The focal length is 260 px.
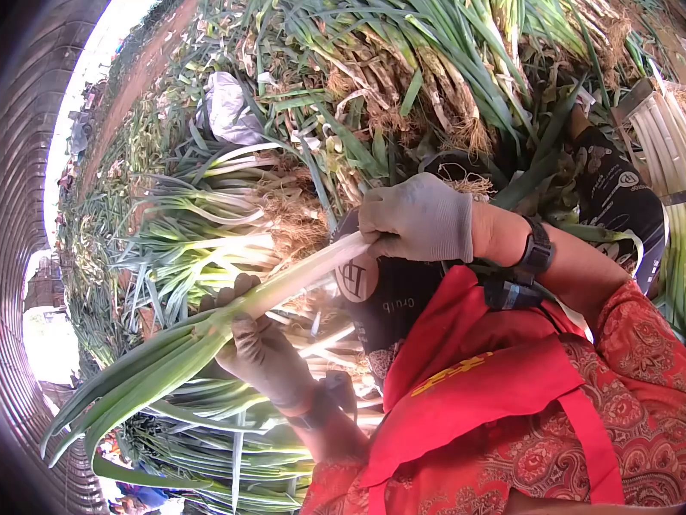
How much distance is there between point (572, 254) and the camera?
0.637 feet

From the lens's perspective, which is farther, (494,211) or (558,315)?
(558,315)

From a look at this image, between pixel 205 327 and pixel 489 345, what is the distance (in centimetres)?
36.1

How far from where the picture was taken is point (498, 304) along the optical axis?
23.0cm

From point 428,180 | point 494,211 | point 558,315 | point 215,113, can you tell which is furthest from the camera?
point 215,113

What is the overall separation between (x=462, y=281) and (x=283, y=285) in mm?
246

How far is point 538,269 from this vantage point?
209 millimetres

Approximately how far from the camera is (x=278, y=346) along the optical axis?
27.7 centimetres

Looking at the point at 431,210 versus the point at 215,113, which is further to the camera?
the point at 215,113

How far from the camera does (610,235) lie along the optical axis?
260 millimetres

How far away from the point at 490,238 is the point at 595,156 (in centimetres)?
47.7

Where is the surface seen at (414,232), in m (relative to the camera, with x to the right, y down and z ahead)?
(0.063, -0.022, 0.228)

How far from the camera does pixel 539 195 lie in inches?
17.41

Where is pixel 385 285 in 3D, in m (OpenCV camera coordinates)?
(0.055, 0.036, 0.336)

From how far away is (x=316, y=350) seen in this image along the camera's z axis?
2.462 feet

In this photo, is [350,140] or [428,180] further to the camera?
[350,140]

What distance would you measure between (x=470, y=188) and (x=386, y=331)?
0.240m

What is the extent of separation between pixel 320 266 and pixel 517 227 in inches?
7.97

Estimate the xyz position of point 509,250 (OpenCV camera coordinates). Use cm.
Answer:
(15.3, -0.6, 20.9)

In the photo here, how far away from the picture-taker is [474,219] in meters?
0.218

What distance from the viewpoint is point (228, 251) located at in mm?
747

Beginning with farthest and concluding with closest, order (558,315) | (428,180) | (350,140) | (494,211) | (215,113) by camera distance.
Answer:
(215,113) > (350,140) > (558,315) > (428,180) > (494,211)

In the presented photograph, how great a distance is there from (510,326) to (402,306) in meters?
0.170
